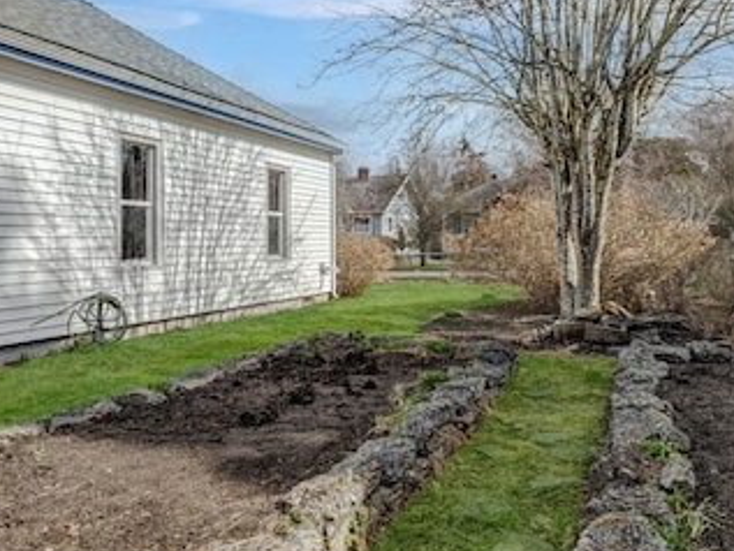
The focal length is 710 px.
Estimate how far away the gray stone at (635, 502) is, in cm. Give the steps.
Endpoints: (585, 505), (673, 511)
True size ≈ 36.8 cm
Size in pixels = √((673 - 585)² + (511 - 505)²) = 88 px
Distance from the camera = focal length · true size / size in pixels = 710 · 36.8 / 88 = 296.9 cm
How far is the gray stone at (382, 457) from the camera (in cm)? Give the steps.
Endpoints: (336, 467), (417, 452)
True size ≈ 40.7 cm
Size in pixels = √((417 - 336)² + (467 - 452)²) = 82 px
Distance from the camera = focal length · true size / size in pixels = 710 · 40.7 / 82 = 352.4 cm
